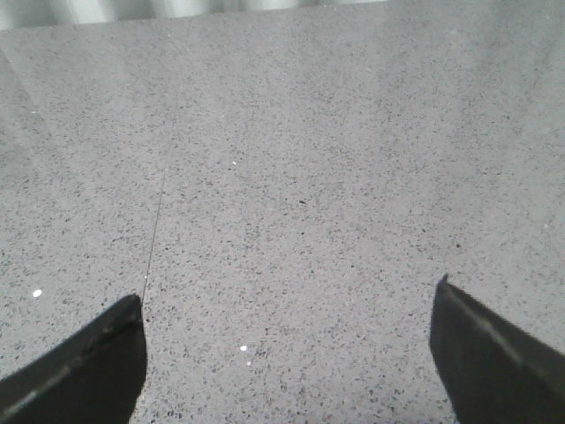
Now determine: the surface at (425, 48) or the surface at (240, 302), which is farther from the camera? surface at (425, 48)
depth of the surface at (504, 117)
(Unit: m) 0.432
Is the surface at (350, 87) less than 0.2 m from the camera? No.
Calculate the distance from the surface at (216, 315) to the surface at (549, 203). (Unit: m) 0.279
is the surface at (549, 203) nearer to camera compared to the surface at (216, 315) No.
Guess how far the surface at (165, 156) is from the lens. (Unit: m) 0.414
